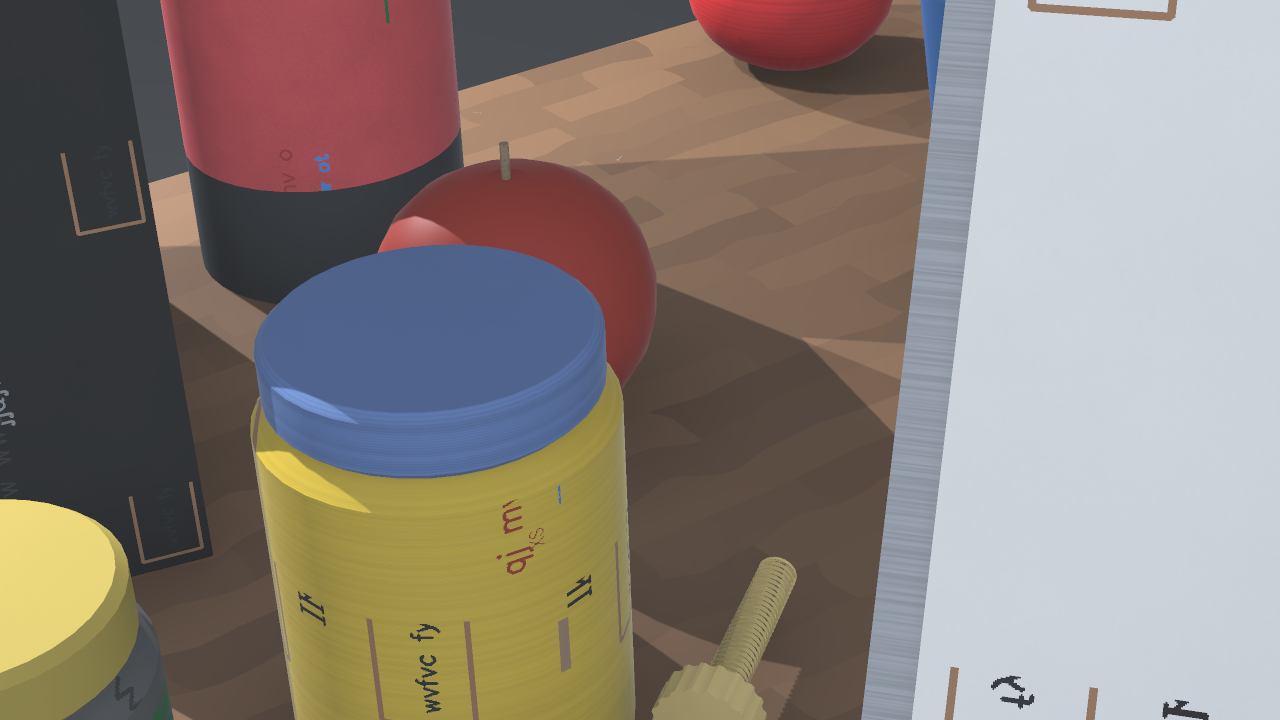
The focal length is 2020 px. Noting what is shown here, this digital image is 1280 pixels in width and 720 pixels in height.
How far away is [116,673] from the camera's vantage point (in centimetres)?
34.9

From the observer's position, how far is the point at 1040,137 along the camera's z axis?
36.1 centimetres

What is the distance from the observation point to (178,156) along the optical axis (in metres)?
2.25

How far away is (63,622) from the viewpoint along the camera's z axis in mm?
341

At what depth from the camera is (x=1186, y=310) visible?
0.35 meters

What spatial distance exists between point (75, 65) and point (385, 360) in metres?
0.11

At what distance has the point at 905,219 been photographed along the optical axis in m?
0.67

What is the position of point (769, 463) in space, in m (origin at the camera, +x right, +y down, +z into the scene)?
(0.035, 0.028, 0.551)

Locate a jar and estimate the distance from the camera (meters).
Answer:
(446, 491), 0.384 meters

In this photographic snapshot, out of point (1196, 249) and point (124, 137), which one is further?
point (124, 137)

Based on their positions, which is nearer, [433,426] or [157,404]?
[433,426]

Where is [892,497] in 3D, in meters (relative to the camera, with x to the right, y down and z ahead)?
(0.046, 0.025, 0.364)

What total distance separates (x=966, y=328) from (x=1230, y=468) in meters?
0.05

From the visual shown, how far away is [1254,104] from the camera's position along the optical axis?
353 millimetres

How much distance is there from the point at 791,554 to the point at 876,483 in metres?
0.04

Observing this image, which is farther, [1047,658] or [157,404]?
[157,404]

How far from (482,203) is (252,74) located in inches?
4.07

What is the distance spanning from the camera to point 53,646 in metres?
0.34
